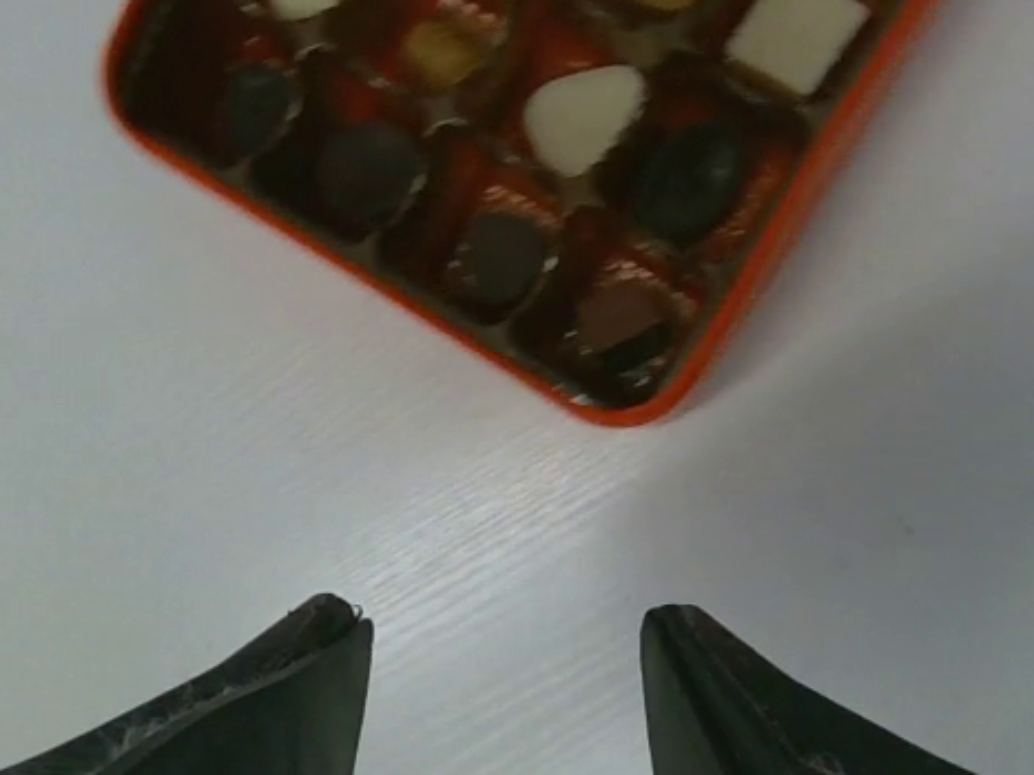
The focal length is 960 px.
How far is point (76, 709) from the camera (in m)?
0.342
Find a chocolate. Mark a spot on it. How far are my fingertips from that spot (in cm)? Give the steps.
Where the fingertips would meet: at (501, 624), depth ~ 14.9 cm
Chocolate: at (691, 184), depth ~ 25.5 cm
Ahead = object depth - fingertip depth = 25.5 - 14.9 = 10.6 cm
Right of the fingertips ~ 4.9 cm
Down from the fingertips ~ -10.4 cm
Straight-line distance = sqrt(ahead**2 + right**2 + down**2) = sqrt(10.6**2 + 4.9**2 + (-10.4)**2) = 15.6 cm
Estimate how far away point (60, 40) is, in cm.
32.7
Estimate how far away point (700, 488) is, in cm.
28.9
